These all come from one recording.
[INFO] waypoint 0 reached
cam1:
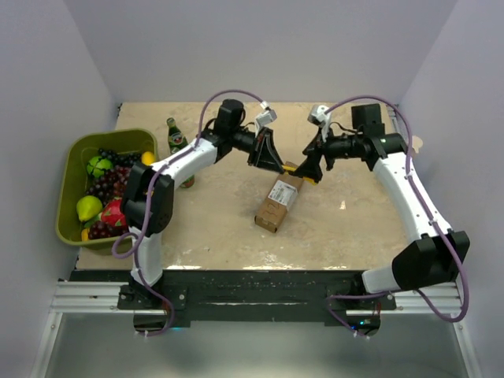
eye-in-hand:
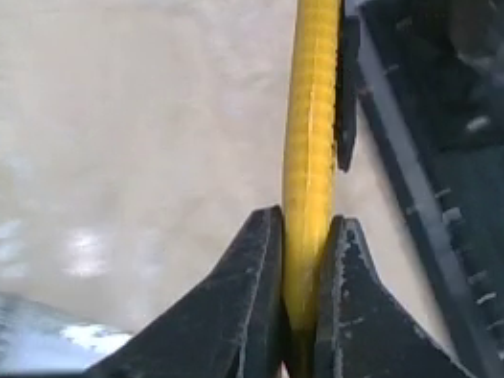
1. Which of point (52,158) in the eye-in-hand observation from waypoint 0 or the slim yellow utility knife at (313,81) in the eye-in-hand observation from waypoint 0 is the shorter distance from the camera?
The slim yellow utility knife at (313,81) in the eye-in-hand observation from waypoint 0 is closer to the camera.
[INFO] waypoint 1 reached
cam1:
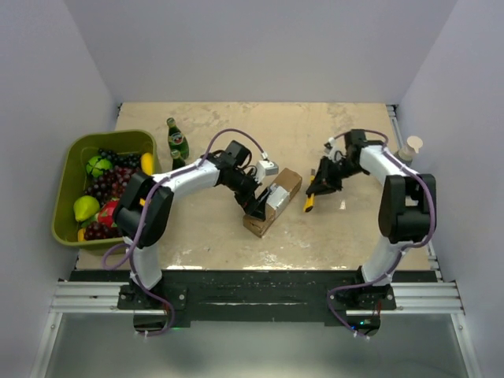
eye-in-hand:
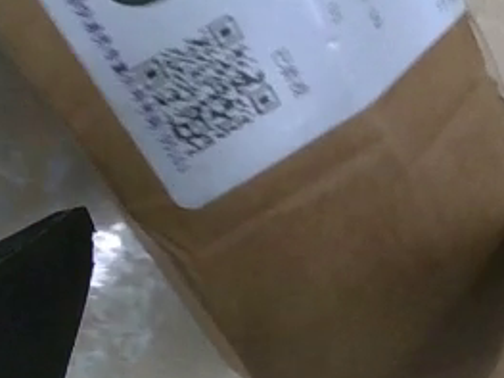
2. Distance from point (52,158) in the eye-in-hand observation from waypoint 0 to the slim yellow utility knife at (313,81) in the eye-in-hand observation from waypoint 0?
I'd say 0.269 m.
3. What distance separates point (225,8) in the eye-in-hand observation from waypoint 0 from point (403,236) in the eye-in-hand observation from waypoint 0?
About 0.188 m, straight-line.
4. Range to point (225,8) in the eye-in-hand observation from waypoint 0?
It's about 0.490 m away.
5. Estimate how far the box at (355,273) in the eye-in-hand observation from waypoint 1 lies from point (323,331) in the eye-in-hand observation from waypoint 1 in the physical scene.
approx 0.012 m
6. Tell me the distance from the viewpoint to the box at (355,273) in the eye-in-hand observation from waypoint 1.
Close to 0.125 m.
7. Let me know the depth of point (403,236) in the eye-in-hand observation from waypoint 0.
It's roughly 0.461 m from the lens.
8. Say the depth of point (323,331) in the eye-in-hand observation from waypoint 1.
0.128 m.
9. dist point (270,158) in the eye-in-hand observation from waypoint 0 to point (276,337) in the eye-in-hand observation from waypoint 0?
~0.361 m
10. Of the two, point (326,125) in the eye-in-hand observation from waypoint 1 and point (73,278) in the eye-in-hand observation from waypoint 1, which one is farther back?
I'd go with point (73,278) in the eye-in-hand observation from waypoint 1.
